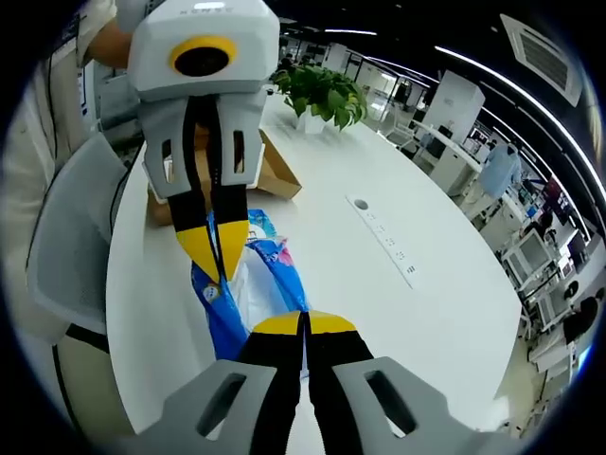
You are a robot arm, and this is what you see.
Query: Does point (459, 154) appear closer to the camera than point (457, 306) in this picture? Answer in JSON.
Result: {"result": false}
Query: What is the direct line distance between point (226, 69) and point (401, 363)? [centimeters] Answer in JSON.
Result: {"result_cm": 41.0}
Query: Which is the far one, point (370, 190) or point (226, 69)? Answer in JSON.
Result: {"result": "point (370, 190)"}
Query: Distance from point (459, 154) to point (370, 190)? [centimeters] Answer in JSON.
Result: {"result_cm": 263.9}
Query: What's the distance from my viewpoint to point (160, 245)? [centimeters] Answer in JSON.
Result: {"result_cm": 29.1}
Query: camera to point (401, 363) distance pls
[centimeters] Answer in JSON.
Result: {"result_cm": 24.7}
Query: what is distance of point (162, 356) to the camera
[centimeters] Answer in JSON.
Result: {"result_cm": 17.8}
